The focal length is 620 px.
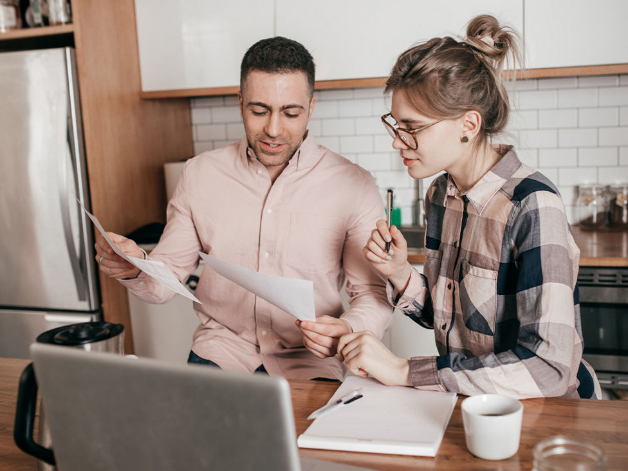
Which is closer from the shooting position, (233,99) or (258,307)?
(258,307)

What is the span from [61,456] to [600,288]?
2.03m

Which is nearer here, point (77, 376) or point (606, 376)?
point (77, 376)

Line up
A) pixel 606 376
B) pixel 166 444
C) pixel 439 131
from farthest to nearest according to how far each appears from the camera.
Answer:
pixel 606 376, pixel 439 131, pixel 166 444

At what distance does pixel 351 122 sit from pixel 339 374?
1601mm

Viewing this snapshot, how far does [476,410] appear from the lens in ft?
3.21

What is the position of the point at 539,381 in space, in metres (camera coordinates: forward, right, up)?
(1.13, 0.42, -0.27)

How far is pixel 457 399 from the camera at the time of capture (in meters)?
1.16

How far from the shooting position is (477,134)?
4.59 feet

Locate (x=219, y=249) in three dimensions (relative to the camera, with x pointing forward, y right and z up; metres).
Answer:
(1.91, -0.29, -0.04)

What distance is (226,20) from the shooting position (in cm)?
288

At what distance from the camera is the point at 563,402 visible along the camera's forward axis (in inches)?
44.4

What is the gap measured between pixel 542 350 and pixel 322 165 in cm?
97

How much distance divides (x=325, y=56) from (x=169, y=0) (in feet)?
2.66

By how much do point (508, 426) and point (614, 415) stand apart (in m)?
0.28

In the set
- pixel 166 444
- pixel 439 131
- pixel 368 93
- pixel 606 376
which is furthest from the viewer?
pixel 368 93

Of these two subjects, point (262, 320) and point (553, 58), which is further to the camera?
point (553, 58)

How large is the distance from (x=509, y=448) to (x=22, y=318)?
2.64 m

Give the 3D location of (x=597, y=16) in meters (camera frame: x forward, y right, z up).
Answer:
(2.47, 1.15, 0.89)

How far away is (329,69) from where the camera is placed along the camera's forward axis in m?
2.78

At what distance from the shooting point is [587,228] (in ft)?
9.28

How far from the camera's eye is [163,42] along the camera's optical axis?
9.82 ft

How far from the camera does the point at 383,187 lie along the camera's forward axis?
10.3 ft
